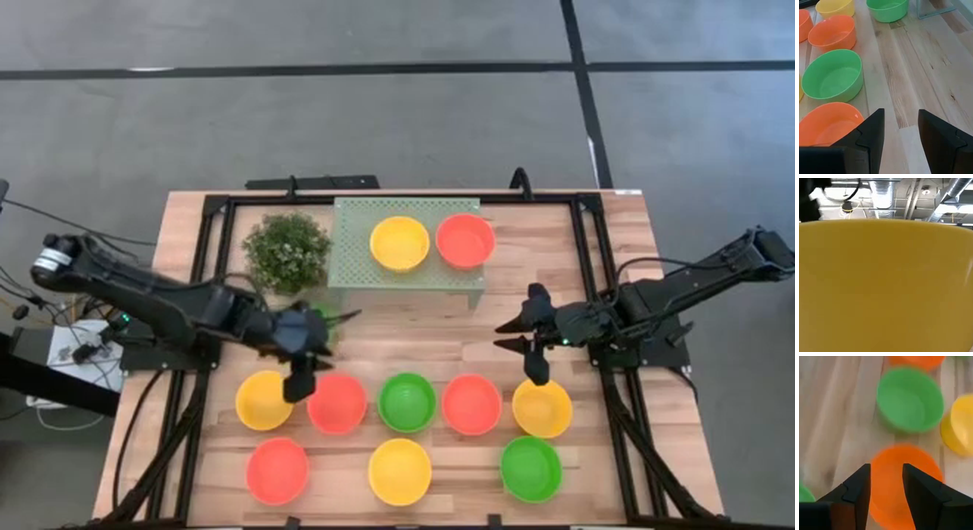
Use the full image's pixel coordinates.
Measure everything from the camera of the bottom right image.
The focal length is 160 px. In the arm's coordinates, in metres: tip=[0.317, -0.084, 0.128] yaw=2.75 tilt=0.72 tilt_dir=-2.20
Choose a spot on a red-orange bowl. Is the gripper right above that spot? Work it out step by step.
Red-orange bowl: at (891, 480)
Going straight down, the gripper lands at: (862, 487)
Offset right in the image ≈ 0.044 m
Offset up in the image ≈ 0.012 m
Image right, in the arm's axes = (cos(yaw), sin(yaw)) = (cos(2.75), sin(2.75)) = (-0.924, 0.382)
Image up, in the arm's axes = (-sin(yaw), cos(yaw)) = (-0.382, -0.924)
Move = offset right × image right + offset up × image up = 0.044 × (-0.924, 0.382) + 0.012 × (-0.382, -0.924) = (-0.045, 0.006) m
Target = tip + move = (0.317, -0.084) + (-0.045, 0.006) = (0.272, -0.078) m
Distance to move = √((-0.045)² + 0.006²) = 0.045 m
Lined up (within 0.02 m)? 0.045 ≥ 0.02, so no
